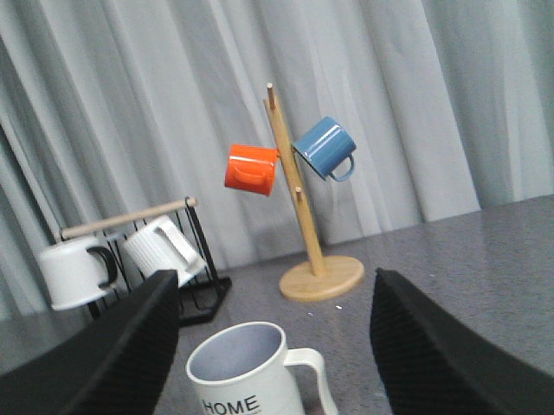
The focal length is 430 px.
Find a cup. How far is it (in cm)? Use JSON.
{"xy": [325, 146], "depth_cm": 61.3}
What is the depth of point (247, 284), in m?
0.73
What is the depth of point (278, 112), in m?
0.61
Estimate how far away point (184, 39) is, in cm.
76.9
